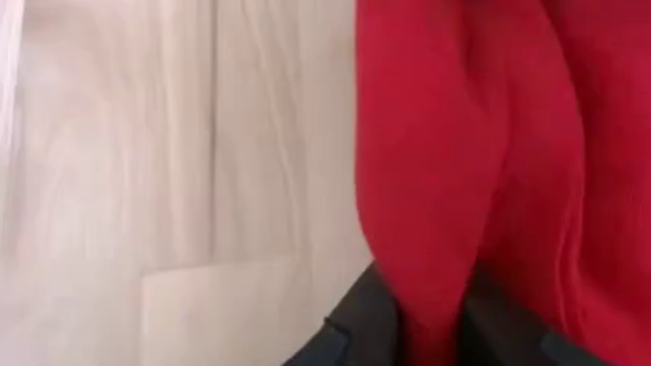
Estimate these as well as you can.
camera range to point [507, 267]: 98 mm
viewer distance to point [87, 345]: 127 mm
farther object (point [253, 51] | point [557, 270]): point [253, 51]
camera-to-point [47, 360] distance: 130 mm
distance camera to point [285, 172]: 124 mm
